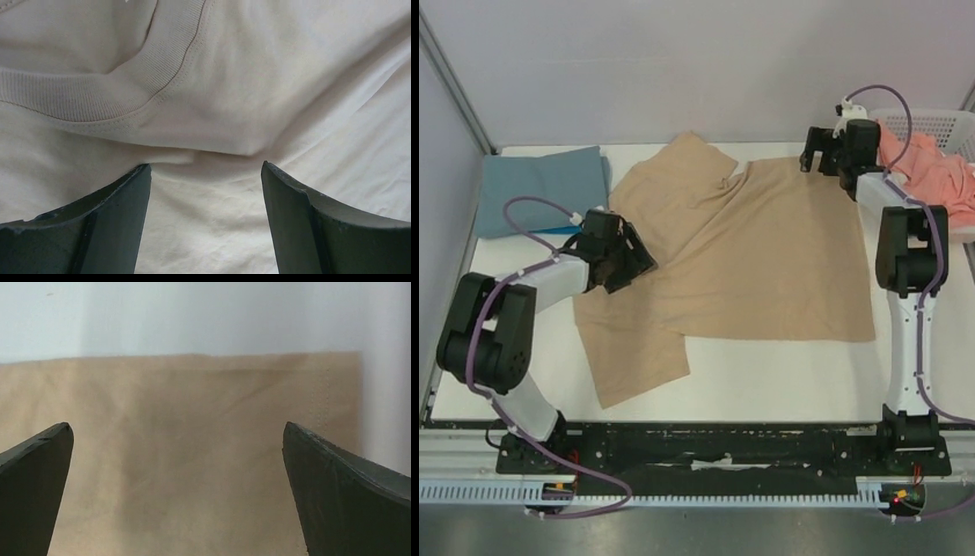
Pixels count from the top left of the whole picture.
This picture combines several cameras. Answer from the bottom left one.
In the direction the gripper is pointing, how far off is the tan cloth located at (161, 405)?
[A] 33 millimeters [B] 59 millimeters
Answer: A
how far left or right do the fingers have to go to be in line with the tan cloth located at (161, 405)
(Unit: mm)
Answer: Left: 8 millimeters.
